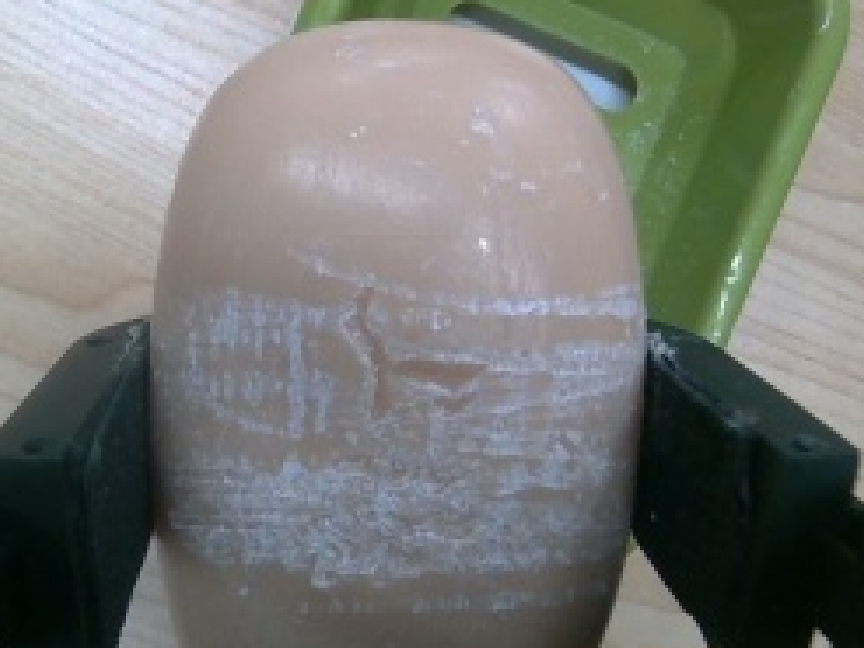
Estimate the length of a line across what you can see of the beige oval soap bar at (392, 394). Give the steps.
Actual size: about 4.6 cm
Endpoints: (155, 394), (638, 394)
Size in pixels = 638 - 155 = 483 px
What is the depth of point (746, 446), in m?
0.067
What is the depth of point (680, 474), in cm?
7.6
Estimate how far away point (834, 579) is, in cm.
6.8
